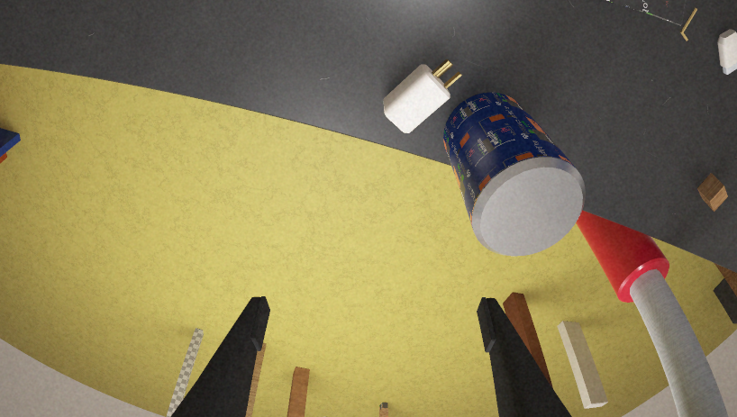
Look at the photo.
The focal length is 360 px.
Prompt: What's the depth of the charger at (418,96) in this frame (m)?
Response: 0.229 meters

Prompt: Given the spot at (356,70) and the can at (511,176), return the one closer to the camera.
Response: The can at (511,176)

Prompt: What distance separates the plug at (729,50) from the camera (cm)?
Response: 19.1 centimeters

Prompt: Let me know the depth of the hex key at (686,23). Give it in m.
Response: 0.196 meters

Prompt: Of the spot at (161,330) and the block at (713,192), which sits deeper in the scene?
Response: The spot at (161,330)

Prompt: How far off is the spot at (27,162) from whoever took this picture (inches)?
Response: 43.9 inches

